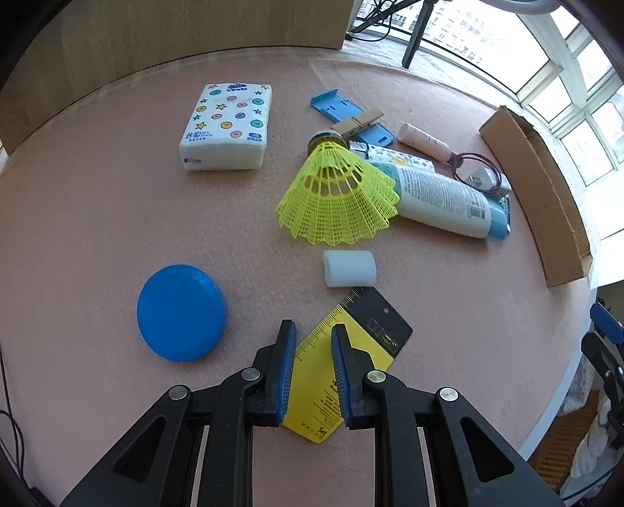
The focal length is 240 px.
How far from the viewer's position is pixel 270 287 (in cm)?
13.1

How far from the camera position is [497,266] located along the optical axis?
0.181 metres

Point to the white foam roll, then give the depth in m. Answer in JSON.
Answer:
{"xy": [349, 269], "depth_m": 0.131}

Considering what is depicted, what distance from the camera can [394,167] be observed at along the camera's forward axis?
150 mm

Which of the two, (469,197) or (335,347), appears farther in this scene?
(469,197)

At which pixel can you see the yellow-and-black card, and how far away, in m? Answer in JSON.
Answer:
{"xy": [371, 332], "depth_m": 0.134}

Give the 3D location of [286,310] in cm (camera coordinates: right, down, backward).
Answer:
(-1.5, 2.4, -12.9)

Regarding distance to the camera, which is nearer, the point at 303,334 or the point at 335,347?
the point at 335,347

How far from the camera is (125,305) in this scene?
107 mm

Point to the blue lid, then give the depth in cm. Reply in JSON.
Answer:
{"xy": [181, 312], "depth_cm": 10.4}

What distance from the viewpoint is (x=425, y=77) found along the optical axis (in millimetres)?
273

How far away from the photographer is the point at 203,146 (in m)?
0.117

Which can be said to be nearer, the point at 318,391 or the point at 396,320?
the point at 318,391

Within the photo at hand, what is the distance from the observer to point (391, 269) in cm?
15.1

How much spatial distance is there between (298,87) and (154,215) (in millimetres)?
177

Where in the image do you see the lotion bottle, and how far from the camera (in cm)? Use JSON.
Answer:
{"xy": [445, 199], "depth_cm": 14.8}

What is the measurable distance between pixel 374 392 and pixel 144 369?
0.120m

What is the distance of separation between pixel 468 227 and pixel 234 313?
6.89 inches

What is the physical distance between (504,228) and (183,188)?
25.6 cm

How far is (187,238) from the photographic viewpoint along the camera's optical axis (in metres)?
0.127

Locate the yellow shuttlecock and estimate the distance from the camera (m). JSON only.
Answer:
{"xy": [339, 203], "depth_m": 0.147}

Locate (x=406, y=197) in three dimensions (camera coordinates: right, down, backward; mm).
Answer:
(61, -45, -145)
